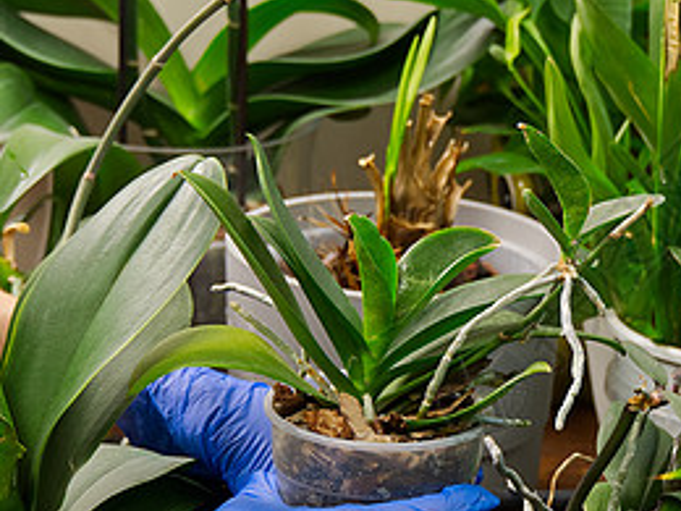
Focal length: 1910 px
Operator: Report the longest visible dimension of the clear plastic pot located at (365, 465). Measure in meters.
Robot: 0.108 meters end to end.
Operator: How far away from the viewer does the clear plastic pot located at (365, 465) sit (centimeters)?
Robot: Estimated at 100.4 centimeters.
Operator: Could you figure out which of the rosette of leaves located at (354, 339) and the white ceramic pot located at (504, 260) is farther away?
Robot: The white ceramic pot, by depth.
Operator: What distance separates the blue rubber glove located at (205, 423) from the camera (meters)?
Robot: Close to 1.183 meters.
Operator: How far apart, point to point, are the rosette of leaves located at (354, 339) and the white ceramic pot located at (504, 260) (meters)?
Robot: Best guess: 0.430 meters.
